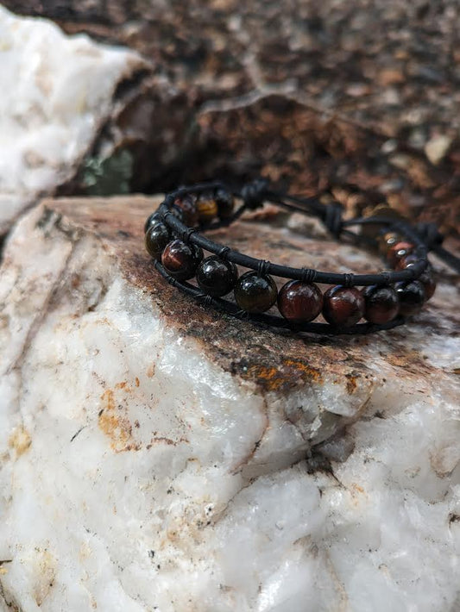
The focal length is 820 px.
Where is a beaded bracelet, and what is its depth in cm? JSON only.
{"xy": [302, 285], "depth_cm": 15.6}
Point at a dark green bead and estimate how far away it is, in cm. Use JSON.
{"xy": [255, 292], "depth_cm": 15.3}
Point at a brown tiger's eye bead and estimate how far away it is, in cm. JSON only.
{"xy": [299, 301], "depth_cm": 15.4}
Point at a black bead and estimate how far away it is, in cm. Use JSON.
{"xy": [217, 276], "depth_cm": 15.5}
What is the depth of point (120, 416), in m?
0.150
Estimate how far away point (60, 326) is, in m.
0.168
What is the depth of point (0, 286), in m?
0.184
